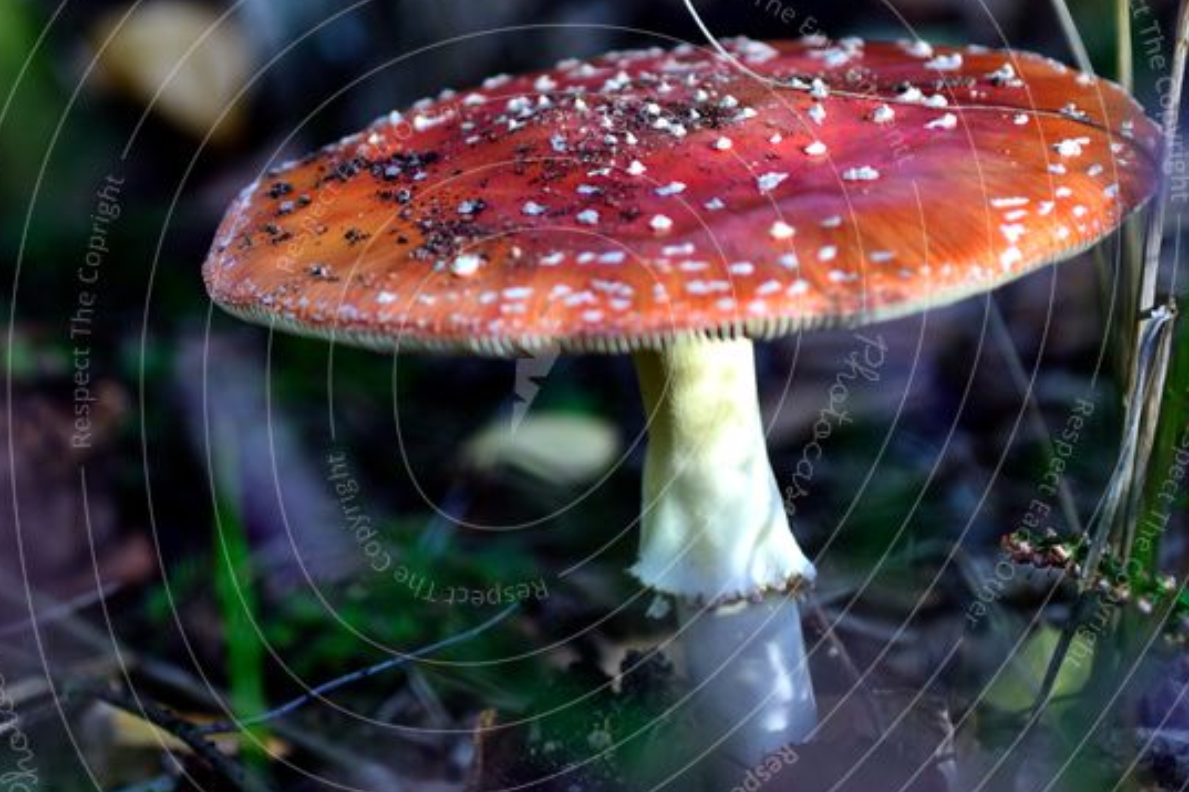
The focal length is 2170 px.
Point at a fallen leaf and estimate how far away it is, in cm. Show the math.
Location: (176, 63)
Edge pixels: (107, 16), (238, 105)
Size in pixels = sqrt((238 - 107)**2 + (105 - 16)**2) = 158 px
Physical size ~ 3.7 cm
Distance from the camera = focal length * physical size / size in pixels = 2170 * 3.7 / 158 = 50.8 cm
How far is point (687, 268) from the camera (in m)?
0.274
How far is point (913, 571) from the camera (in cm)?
38.5
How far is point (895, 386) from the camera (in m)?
0.455
